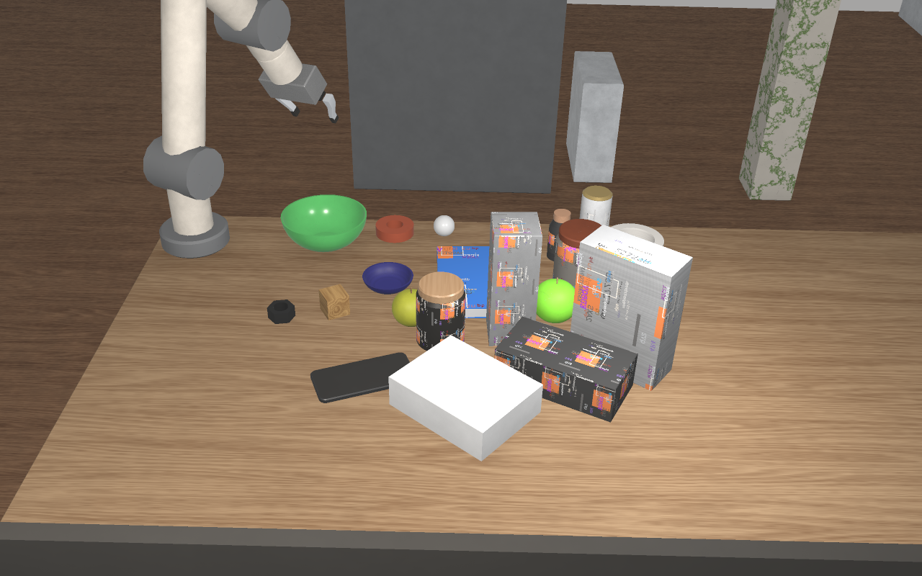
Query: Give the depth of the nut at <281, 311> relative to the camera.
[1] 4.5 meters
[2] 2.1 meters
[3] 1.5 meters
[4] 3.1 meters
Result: 3
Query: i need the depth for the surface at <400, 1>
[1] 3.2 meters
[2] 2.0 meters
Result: 1
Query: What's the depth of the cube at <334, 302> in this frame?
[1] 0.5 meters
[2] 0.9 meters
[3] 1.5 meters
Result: 3
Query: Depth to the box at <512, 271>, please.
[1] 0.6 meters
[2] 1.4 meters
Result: 2
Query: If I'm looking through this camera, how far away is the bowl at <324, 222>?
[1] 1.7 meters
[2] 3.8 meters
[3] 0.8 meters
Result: 1
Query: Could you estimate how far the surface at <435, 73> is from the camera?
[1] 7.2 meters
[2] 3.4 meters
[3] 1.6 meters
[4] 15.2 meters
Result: 2
